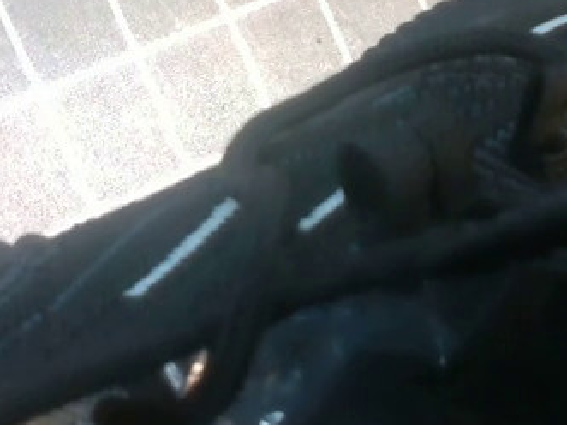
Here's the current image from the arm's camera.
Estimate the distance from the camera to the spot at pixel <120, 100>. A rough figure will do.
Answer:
0.38 meters
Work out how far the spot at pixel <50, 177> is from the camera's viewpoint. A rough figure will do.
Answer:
0.37 meters
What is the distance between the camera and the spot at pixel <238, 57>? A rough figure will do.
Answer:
0.39 meters
